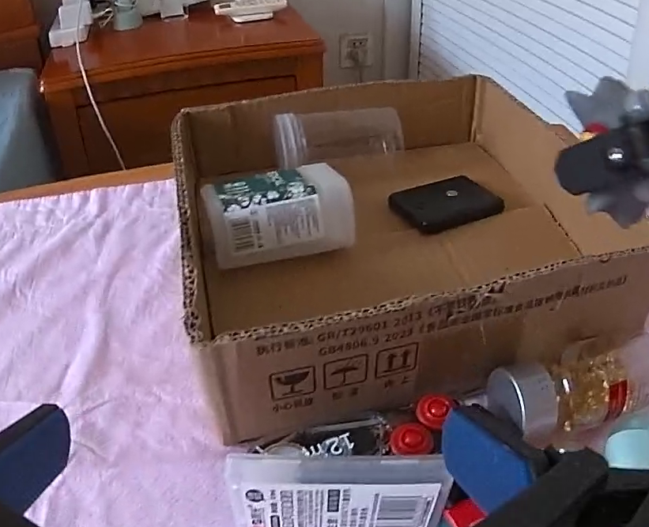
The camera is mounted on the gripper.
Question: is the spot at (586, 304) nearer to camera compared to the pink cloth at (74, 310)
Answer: yes

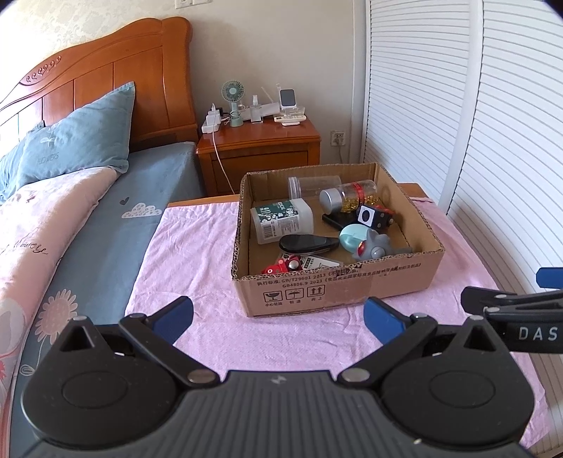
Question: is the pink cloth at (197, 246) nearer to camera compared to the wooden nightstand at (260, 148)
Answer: yes

